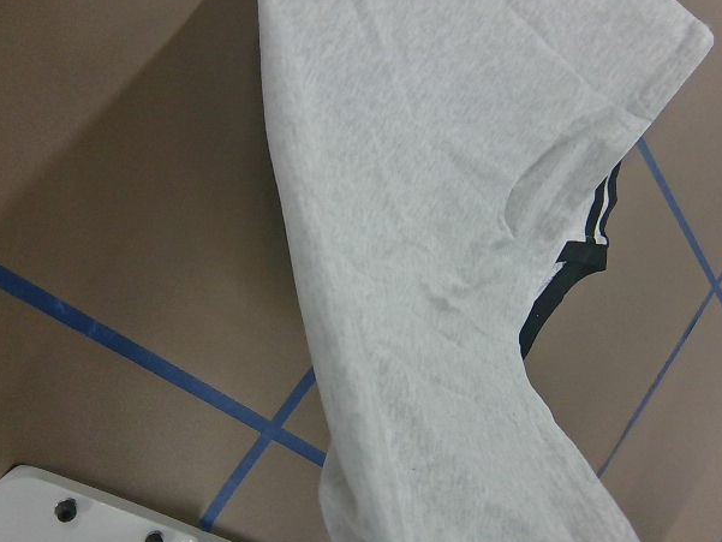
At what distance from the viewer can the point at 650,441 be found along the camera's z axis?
64.2 cm

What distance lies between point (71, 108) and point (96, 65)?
0.086 ft

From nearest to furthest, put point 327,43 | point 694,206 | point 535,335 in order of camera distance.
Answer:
1. point 327,43
2. point 535,335
3. point 694,206

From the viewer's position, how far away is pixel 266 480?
385 mm

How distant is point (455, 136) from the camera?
1.262ft

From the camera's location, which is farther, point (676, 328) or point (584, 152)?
point (676, 328)

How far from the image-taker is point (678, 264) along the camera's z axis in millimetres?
601

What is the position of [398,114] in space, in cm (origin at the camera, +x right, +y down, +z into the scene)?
(2.3, -9.8, 35.3)

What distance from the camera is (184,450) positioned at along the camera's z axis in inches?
13.78

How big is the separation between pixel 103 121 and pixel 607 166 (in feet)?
1.278

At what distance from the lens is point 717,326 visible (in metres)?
0.668

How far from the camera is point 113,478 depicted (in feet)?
1.084

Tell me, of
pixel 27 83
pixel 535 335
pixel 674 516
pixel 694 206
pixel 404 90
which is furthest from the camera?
pixel 674 516

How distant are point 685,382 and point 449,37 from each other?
517 mm

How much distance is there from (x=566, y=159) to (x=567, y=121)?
29 millimetres

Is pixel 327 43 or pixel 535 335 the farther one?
pixel 535 335

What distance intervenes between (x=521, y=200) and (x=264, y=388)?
24.1 centimetres

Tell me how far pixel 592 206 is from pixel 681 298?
0.216 m

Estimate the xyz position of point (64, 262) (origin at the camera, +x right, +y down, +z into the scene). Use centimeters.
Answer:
(-15.8, -0.4, 29.7)

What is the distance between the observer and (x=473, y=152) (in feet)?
1.300

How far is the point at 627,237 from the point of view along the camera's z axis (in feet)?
1.784

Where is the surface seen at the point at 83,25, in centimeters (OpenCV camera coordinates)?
(-14.1, -12.5, 28.4)

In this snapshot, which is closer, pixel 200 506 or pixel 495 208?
pixel 200 506
